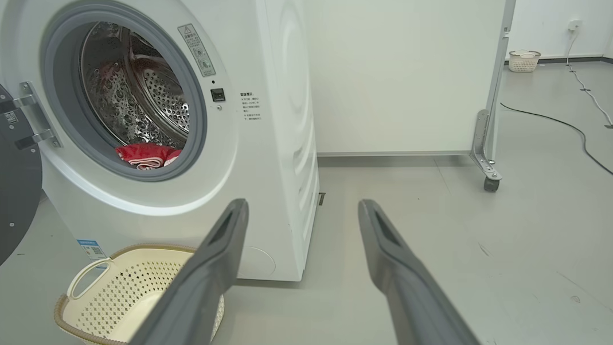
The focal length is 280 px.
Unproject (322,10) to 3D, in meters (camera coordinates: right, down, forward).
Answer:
(0.048, -0.499, 0.937)

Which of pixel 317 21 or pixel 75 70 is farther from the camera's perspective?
pixel 317 21

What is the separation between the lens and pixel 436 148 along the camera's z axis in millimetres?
1122

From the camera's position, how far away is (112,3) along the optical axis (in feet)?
1.454

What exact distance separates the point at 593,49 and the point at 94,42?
3.430 meters

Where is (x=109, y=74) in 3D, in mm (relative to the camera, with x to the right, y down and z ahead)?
(-455, -228, 660)

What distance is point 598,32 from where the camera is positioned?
2.382 metres

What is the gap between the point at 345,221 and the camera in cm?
92.0

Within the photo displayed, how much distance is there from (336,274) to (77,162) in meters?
0.659

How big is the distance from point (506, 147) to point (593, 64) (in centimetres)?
206.2

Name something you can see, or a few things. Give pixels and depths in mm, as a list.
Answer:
- washing machine door (16, 205): 498 mm

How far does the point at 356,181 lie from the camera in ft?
3.763

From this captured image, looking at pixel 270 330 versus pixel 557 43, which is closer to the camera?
pixel 270 330

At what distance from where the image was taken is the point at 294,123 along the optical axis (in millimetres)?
624

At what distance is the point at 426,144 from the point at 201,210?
0.874 metres

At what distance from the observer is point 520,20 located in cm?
239.8

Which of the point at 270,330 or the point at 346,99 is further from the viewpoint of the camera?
the point at 346,99

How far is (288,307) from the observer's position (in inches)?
24.99
